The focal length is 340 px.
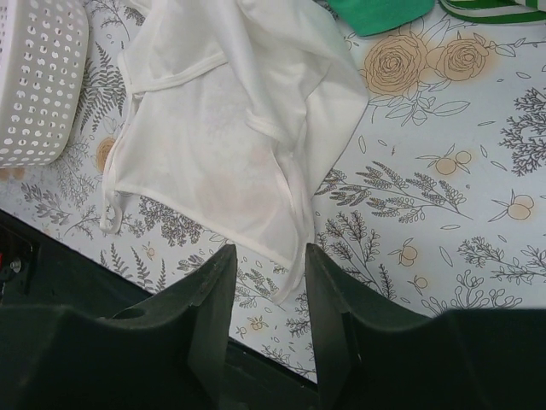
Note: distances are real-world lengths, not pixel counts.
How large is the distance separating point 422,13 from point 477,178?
11.0 centimetres

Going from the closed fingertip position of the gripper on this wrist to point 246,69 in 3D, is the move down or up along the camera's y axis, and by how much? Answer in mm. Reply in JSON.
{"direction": "up", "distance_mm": 106}

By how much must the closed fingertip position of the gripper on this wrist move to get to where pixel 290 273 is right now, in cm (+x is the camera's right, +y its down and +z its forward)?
(1.4, 3.0, 10.5)

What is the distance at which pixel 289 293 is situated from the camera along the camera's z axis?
258 millimetres

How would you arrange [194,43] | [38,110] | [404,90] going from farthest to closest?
[38,110] > [194,43] > [404,90]

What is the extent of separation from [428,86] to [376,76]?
1.38 inches

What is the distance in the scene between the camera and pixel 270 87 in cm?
24.6

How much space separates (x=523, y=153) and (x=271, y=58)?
17.5 centimetres

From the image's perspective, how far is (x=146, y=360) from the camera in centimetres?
5.1

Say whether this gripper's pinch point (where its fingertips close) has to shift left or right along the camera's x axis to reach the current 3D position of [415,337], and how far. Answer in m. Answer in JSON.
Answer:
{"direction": "right", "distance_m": 0.019}

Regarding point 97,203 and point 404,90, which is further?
point 97,203

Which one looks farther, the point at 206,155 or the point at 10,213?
the point at 10,213

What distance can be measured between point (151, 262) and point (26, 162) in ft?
0.589

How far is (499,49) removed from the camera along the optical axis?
0.650ft

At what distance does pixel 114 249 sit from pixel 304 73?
257 millimetres

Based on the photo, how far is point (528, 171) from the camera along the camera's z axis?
19.2 cm

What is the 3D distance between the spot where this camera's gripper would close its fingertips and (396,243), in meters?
0.112

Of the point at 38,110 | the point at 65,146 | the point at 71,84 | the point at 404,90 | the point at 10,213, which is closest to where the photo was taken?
the point at 404,90

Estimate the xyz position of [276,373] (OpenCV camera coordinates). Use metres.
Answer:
(0.003, 0.131, 0.265)

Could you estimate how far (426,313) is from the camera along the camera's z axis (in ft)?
0.706

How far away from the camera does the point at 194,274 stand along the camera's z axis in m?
0.105

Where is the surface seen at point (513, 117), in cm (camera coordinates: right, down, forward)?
(14.1, -5.4, 19.5)

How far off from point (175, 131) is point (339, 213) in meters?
0.172

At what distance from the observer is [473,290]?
0.203m

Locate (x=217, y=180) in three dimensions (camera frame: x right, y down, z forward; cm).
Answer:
(-4.8, -2.4, 28.9)

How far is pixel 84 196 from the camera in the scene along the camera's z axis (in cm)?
37.1

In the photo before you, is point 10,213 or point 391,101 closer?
point 391,101
